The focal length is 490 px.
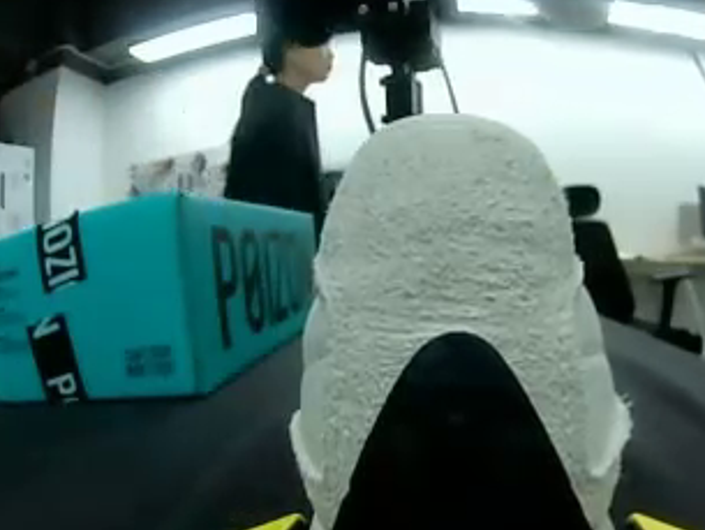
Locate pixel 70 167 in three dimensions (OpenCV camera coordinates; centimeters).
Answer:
(-216.7, -80.3, 322.0)

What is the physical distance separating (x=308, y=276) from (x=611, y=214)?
9.732ft

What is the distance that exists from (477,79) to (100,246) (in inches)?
126.27

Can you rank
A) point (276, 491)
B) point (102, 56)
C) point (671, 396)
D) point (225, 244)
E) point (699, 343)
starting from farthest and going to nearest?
point (102, 56), point (699, 343), point (225, 244), point (671, 396), point (276, 491)

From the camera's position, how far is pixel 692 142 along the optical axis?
2.89m

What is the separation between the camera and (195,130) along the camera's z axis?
137.81 inches

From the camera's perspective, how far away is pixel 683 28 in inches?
103.59

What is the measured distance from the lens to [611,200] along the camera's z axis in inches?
118.38

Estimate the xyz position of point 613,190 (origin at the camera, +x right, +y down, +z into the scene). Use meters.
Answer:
(1.754, -0.568, 3.003)

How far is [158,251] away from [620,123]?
11.301ft

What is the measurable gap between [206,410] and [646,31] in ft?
12.84

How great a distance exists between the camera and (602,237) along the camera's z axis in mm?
1885

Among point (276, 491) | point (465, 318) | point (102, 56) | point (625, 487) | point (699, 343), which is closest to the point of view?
point (465, 318)

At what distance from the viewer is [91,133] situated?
3.47m

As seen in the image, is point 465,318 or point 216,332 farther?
point 216,332

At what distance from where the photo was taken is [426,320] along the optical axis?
0.09 m

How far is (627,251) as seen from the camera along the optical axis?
2.99m

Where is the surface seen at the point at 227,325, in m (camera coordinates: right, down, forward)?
(-0.112, 0.049, 0.422)

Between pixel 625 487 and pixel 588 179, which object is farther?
pixel 588 179

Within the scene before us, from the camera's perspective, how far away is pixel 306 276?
68.0 cm

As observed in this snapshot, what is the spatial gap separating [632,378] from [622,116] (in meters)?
3.37

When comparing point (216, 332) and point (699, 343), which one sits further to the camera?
point (699, 343)

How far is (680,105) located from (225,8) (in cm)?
327.2
